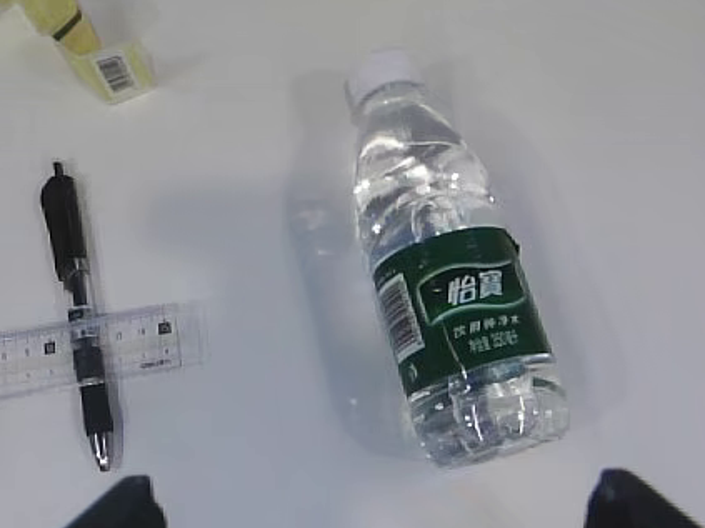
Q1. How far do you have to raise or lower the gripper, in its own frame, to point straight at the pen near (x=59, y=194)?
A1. 28 millimetres down.

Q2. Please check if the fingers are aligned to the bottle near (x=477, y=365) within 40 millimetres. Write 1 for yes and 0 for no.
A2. 0

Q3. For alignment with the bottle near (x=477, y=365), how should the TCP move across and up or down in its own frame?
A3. 43 millimetres right; 62 millimetres down.

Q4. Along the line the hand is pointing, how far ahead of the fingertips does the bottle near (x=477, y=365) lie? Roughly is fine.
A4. Around 162 millimetres.

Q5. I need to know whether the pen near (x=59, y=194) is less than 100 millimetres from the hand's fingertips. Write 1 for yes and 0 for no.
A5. 0

